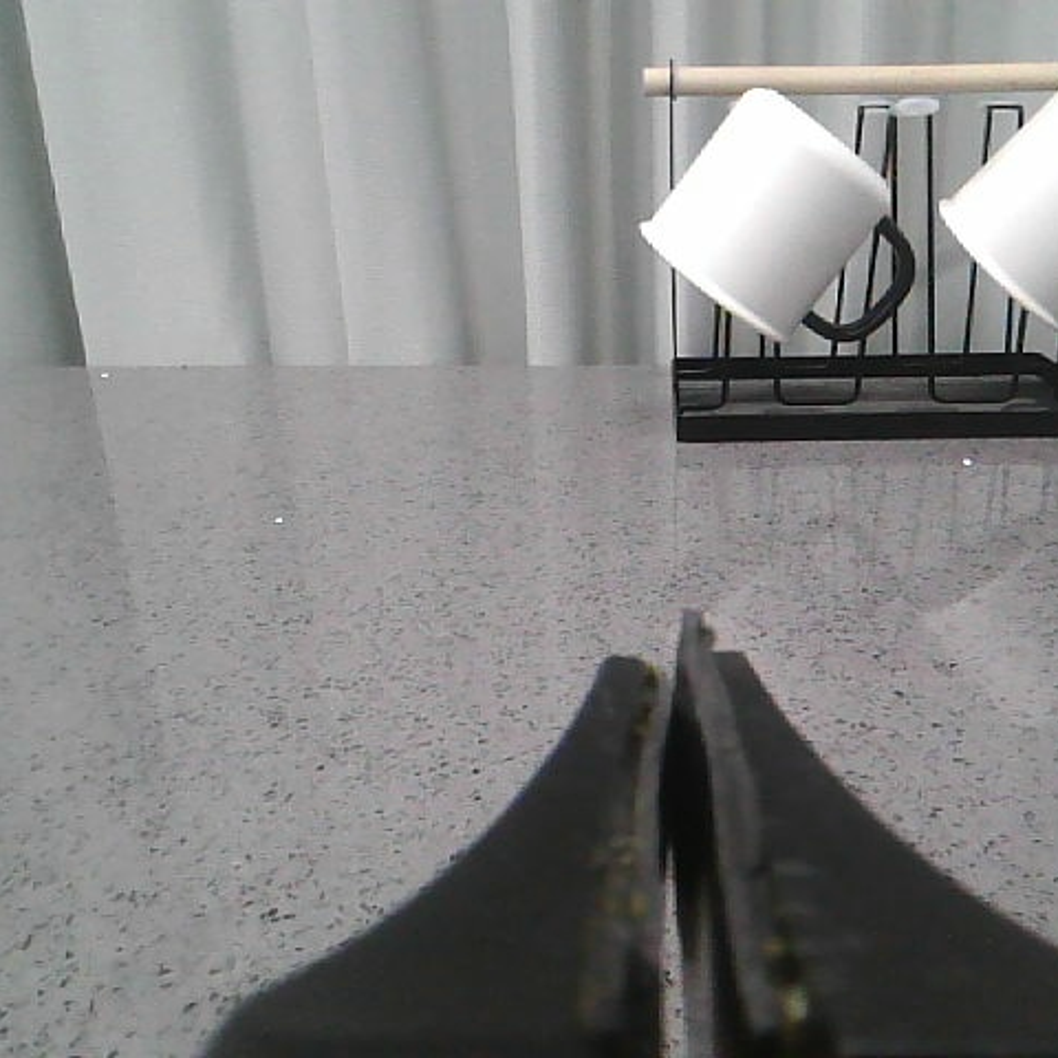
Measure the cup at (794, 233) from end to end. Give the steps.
Actual span: about 12.2 cm
Edge pixels: (698, 158), (894, 311)
Span in the image = sqrt((894 - 698)^2 + (311 - 158)^2) = 249 px
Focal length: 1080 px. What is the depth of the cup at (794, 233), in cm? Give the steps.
Distance = focal length * actual span / span in the image = 1080 * 12.2 / 249 = 52.9 cm
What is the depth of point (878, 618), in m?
0.367
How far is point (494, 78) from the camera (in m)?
0.659
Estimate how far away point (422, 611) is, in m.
0.376
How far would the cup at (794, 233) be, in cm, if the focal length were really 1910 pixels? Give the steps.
Distance = focal length * actual span / span in the image = 1910 * 12.2 / 249 = 93.6 cm
